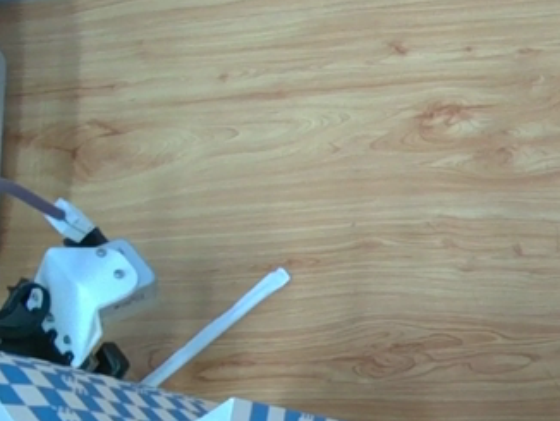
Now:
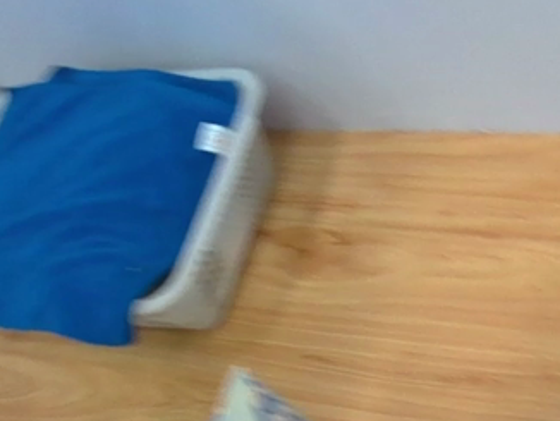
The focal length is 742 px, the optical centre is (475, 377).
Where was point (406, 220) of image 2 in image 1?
[178, 94]
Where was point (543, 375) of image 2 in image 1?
[362, 244]
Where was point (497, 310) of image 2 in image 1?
[300, 180]
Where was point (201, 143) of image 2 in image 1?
out of view
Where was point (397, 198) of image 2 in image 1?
[162, 68]
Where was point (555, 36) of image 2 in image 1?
out of view
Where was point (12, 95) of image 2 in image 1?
out of view
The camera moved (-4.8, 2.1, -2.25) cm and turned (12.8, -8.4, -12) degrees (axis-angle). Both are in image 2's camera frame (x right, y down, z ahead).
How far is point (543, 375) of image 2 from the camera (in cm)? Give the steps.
In image 1: (362, 244)
Lens distortion: small
Without the rotation = (362, 244) rotated by (-12.8, 8.4, 12) degrees = (484, 402)
Shift in x = 484 - 543 = -59 px
Pixels from centre = 484 - 475 = 9 px
Depth = (focal length * move right - pixels from centre * move ahead) / shift = (742 * (-4.8) - 9 * (-2.25)) / (-59) = (-3561.6 - (-20.25)) / (-59) = -3541.35 / (-59) = 60.0 cm
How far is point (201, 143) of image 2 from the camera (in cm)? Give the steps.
In image 1: out of view, so can't triangulate
Depth by eye: about 66.9 cm
